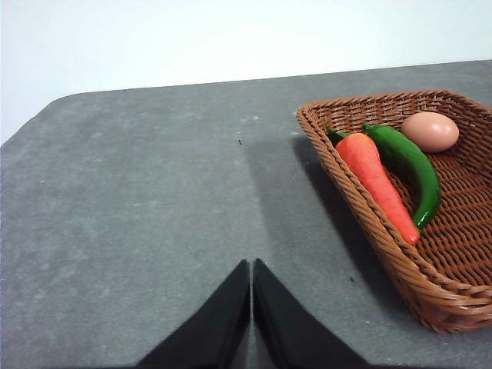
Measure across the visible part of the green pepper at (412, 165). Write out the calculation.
Actual size ≈ 3.5 cm
Endpoints: (397, 174), (427, 157)
Size in pixels = √((427 − 397)² + (174 − 157)²) = 34 px
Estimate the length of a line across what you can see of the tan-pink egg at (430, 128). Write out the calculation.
Actual size ≈ 5.3 cm
Endpoints: (414, 114), (450, 147)
Size in pixels = √((450 − 414)² + (147 − 114)²) = 49 px
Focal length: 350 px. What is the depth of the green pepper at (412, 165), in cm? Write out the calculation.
Distance = focal length × actual size ÷ size in pixels = 350 × 3.5 ÷ 34 = 36.0 cm
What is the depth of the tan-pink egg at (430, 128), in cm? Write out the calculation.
Distance = focal length × actual size ÷ size in pixels = 350 × 5.3 ÷ 49 = 37.9 cm
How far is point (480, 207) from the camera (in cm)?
31.4
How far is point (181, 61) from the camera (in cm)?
69.3
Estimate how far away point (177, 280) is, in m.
0.280
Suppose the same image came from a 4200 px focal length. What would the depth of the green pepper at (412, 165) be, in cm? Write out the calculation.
Distance = focal length × actual size ÷ size in pixels = 4200 × 3.5 ÷ 34 = 432.4 cm
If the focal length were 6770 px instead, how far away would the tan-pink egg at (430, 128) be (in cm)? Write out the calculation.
Distance = focal length × actual size ÷ size in pixels = 6770 × 5.3 ÷ 49 = 732.3 cm
